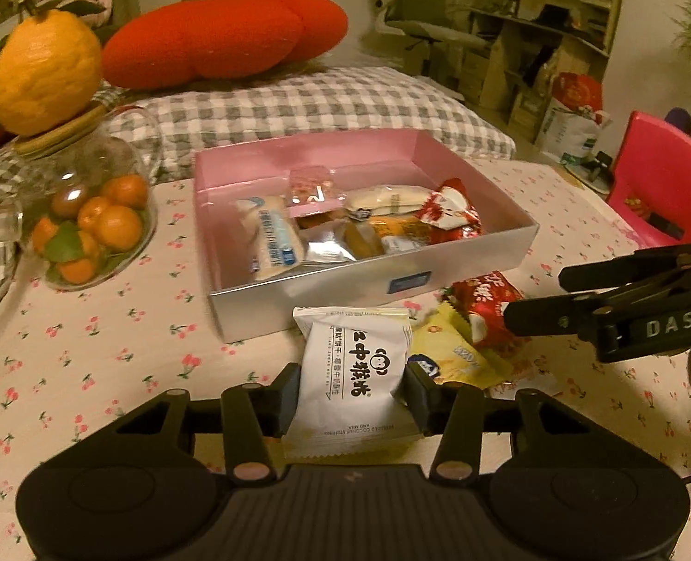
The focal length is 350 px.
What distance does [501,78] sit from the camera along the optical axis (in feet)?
6.076

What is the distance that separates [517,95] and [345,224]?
6.728ft

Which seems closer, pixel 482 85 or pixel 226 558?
pixel 226 558

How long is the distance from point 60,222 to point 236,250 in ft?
0.501

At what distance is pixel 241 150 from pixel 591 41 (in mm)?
2013

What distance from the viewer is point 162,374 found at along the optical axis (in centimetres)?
18.1

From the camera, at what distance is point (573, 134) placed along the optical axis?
1304 millimetres

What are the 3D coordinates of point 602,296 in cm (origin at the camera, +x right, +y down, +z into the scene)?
(10.6, 0.6, 11.3)

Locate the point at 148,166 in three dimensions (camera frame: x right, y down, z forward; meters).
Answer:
(-0.199, -0.116, 0.293)

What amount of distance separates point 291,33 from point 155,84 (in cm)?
17.3

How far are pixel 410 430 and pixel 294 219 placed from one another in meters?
0.177

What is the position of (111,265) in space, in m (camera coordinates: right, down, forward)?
(-0.188, -0.013, 0.230)

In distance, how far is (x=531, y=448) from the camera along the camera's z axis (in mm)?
60

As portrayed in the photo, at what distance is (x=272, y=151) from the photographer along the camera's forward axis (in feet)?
1.060

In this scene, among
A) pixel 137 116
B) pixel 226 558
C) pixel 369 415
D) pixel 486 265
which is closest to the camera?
pixel 226 558

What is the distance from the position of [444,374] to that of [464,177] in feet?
0.724

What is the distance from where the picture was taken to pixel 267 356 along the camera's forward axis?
20.0 cm

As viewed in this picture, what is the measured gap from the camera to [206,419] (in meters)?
0.087

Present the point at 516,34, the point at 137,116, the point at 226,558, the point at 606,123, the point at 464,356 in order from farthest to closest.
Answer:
1. the point at 516,34
2. the point at 606,123
3. the point at 137,116
4. the point at 464,356
5. the point at 226,558

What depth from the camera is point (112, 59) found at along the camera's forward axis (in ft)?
0.900

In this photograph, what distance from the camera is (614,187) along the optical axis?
19.55 inches

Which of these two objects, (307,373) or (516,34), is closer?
(307,373)
